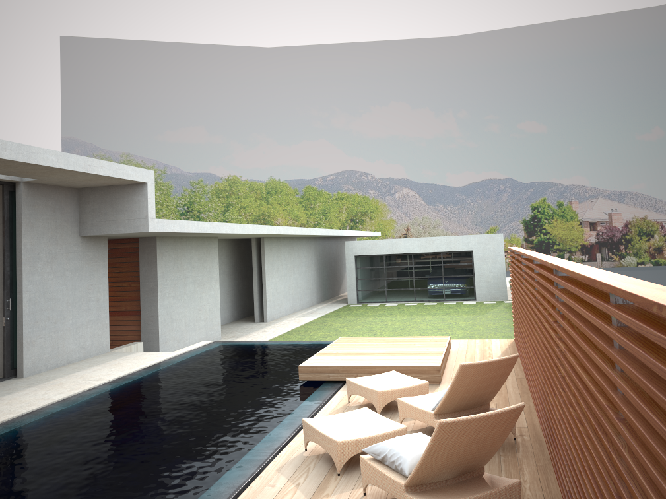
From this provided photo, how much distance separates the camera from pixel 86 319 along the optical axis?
1139cm

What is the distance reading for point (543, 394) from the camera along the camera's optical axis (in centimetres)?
557

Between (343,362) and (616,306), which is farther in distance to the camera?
(343,362)

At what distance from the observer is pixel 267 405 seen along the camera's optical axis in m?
7.42

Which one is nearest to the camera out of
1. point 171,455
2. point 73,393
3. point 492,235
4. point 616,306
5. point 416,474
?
point 616,306

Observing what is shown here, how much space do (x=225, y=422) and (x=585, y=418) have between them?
15.0 ft

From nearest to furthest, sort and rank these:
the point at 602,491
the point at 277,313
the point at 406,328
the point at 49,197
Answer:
the point at 602,491, the point at 49,197, the point at 406,328, the point at 277,313

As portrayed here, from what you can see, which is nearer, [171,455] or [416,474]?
[416,474]

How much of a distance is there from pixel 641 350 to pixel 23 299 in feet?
33.1

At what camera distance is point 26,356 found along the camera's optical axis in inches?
389

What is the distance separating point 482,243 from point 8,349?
18.9 m

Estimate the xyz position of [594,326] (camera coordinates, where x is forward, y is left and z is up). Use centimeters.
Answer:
(285, -126, -37)

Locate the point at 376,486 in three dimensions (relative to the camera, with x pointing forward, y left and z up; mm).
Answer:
(4818, -347, -1883)

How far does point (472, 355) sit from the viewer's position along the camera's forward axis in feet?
32.3

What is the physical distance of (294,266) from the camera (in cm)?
2377

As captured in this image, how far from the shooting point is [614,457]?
235cm

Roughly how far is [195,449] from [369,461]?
216cm

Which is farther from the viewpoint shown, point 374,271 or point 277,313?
point 374,271

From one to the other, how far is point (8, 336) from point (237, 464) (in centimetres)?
624

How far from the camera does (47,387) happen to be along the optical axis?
29.6 feet

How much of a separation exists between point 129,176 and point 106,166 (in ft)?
2.17

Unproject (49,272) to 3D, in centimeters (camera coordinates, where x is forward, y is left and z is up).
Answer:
(1043, 503, -41)

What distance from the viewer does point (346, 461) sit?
509 centimetres
